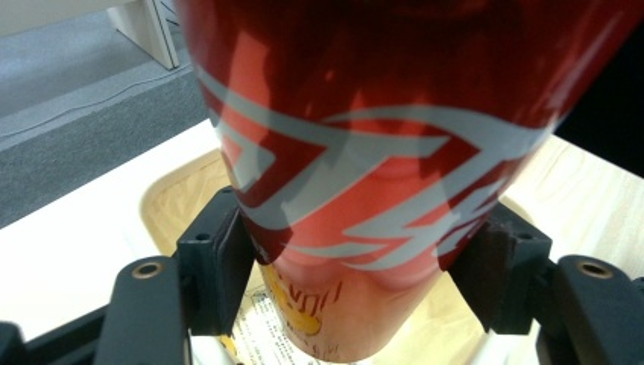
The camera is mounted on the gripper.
Q: The surface at (70,251) and the surface at (31,26): distance?
A: 1.283 m
Q: Depth to the surface at (126,224), please.
A: 0.136 m
Q: Can you tell me whether the surface at (31,26) or the surface at (303,297) is closer to the camera?
A: The surface at (303,297)
Q: Find the depth of the surface at (135,20).
A: 1.519 m
